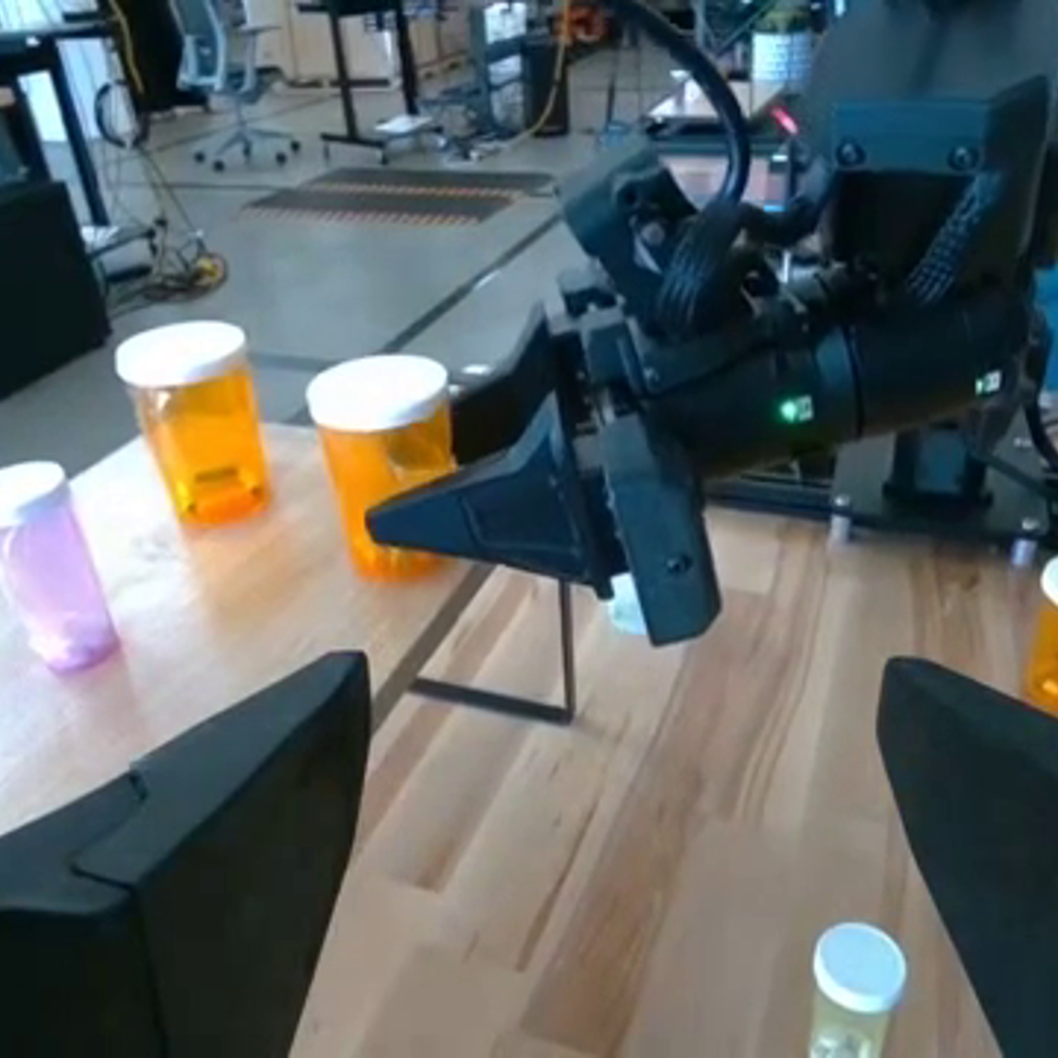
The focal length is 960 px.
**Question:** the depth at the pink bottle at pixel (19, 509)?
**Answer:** ~10.6 in

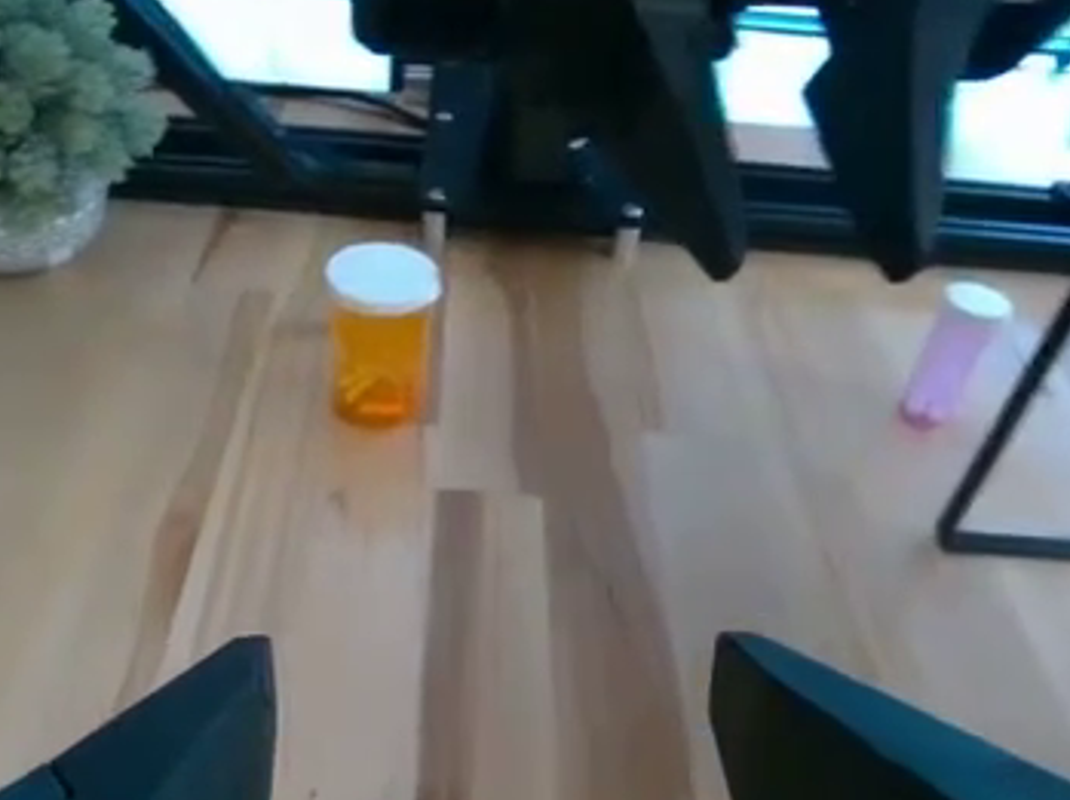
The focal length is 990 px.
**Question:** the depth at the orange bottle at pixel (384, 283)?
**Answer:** ~15.5 in

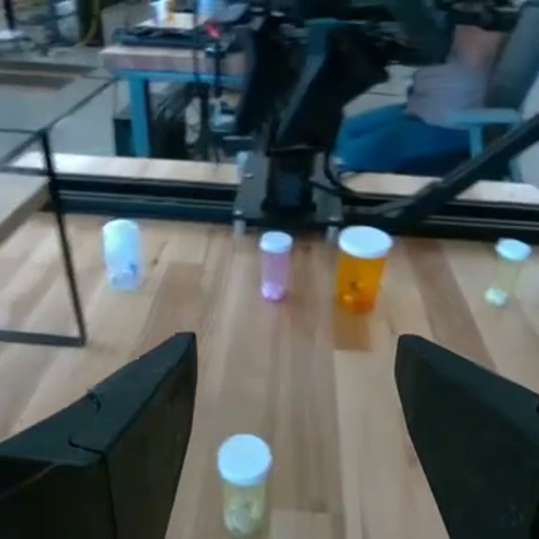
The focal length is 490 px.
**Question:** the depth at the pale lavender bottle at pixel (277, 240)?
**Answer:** ~17.1 in

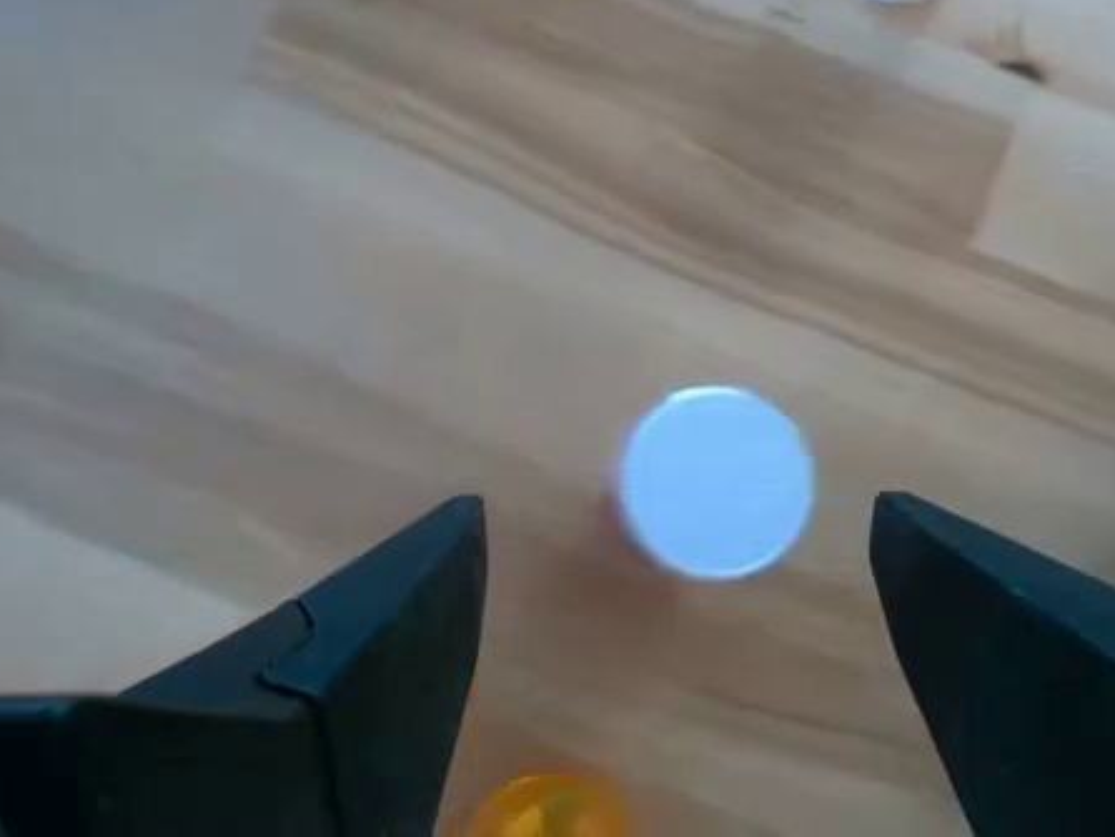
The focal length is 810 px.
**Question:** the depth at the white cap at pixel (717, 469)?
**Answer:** ~4.3 in

